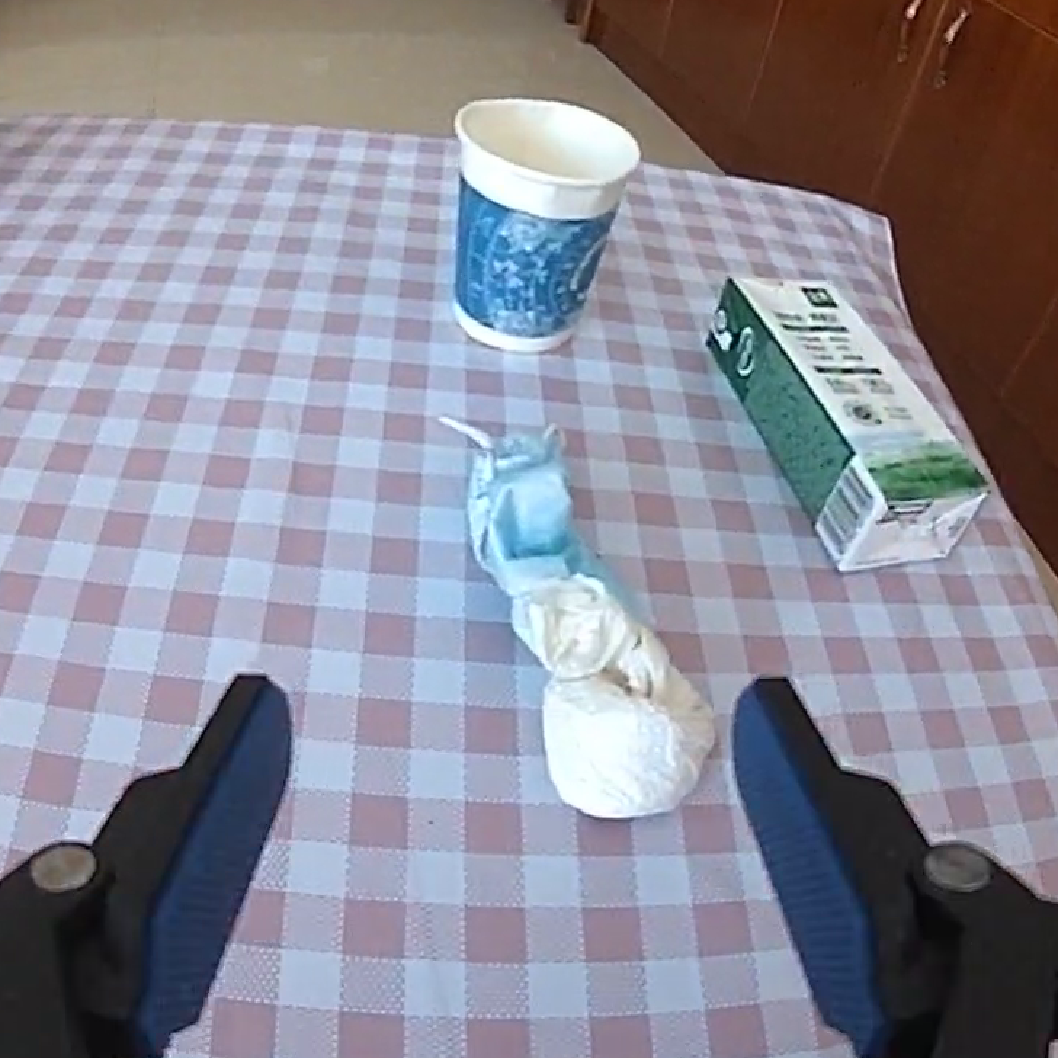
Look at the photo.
<question>Suppose a person claims the white tissue wad at pixel (628, 724) is closer to the lens than the paper cup at pixel (531, 272). Is that person wrong or right?</question>
<answer>Right</answer>
<question>Relative to the white tissue wad at pixel (628, 724), does the paper cup at pixel (531, 272) belong to the foreground or the background of the shot?</question>
<answer>The background</answer>
